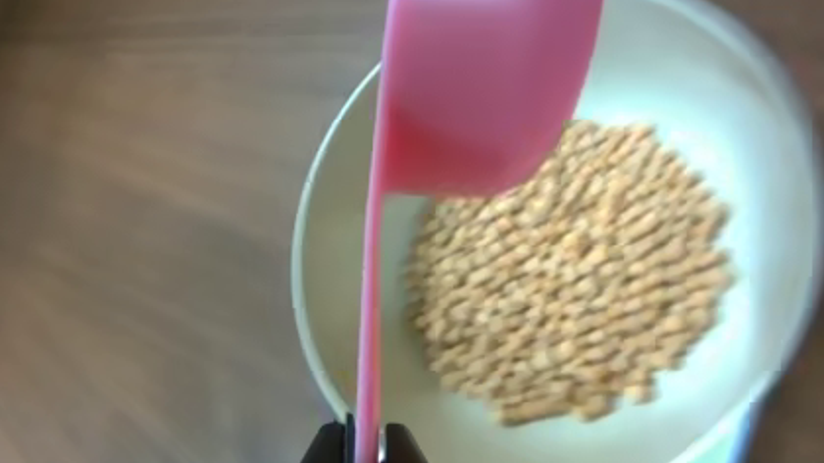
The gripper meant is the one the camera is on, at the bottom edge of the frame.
Input: Looking at this frame, how far are the fingertips from the bowl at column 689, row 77, in cm? No need to be exact.
Output: approximately 17 cm
